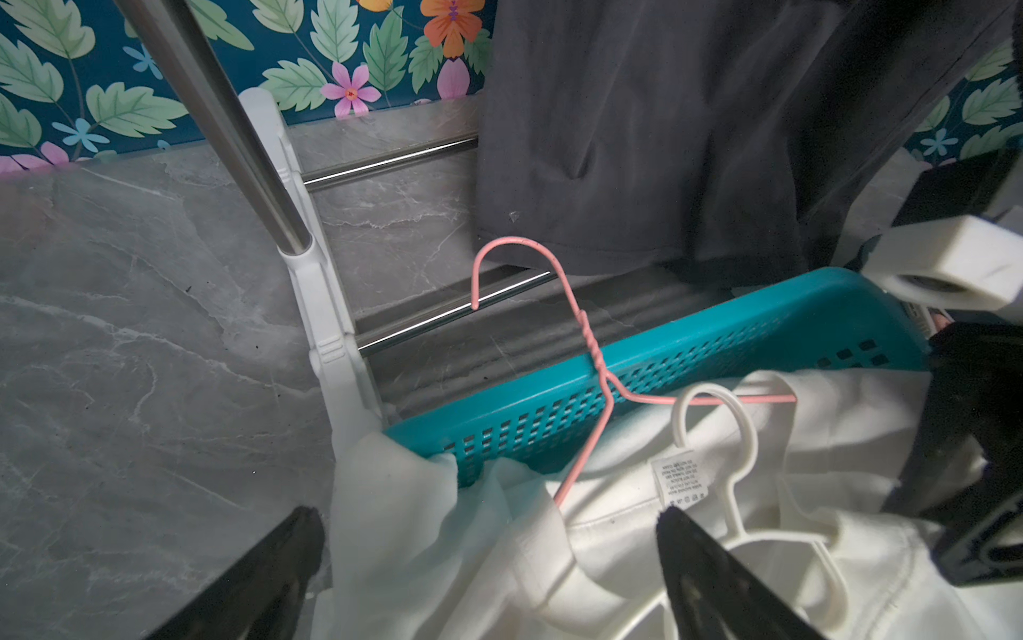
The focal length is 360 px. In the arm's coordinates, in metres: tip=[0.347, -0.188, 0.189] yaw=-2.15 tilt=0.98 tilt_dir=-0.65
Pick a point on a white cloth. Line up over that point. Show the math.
White cloth: at (470, 563)
Spot straight below the gripper: (476, 529)
Error right in the image ≈ -0.003 m
Error up in the image ≈ -0.012 m
Image right, in the arm's axes = (cos(yaw), sin(yaw)) = (cos(-2.15), sin(-2.15)) = (-0.547, -0.837)
Image up, in the arm's axes = (-sin(yaw), cos(yaw)) = (0.837, -0.547)
Move = error right × image right + error up × image up = -0.003 × (-0.547, -0.837) + (-0.012) × (0.837, -0.547) = (-0.008, 0.009) m
New position = tip + move = (0.347, -0.188) + (-0.008, 0.009) = (0.339, -0.179) m
Distance to move = √((-0.008)² + 0.009²) = 0.012 m
Lined up before moving (within 0.02 m)? 0.012 < 0.02, so yes
